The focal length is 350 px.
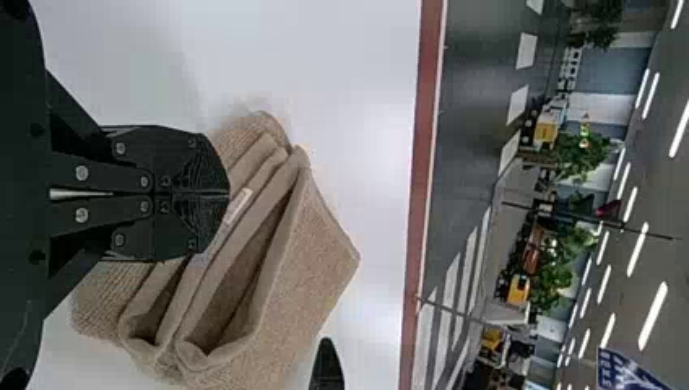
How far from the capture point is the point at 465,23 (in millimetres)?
3314

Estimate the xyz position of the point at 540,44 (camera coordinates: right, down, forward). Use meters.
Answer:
(4.165, -3.171, 7.426)

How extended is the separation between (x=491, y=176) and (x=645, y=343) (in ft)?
11.684

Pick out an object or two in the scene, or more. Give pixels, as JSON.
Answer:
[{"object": "towel", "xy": [301, 268]}]

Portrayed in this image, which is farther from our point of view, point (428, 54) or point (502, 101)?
point (502, 101)

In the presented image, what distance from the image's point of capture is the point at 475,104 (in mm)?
4140

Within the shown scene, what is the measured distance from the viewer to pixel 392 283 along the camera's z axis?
2.021 feet

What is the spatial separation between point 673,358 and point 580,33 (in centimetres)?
1145.9

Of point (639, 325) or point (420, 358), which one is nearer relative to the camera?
point (420, 358)

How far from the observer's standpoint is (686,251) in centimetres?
490.8

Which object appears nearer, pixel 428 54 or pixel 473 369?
pixel 428 54

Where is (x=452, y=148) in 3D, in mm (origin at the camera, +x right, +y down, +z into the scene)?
(1153, -480, 3761)

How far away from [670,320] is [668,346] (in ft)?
1.208

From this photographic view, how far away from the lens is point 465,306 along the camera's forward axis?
6.102 metres

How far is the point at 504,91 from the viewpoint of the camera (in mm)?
5389

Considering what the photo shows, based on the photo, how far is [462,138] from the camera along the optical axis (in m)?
3.996

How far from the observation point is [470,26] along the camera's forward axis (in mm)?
3458

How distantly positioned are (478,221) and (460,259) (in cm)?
90.3
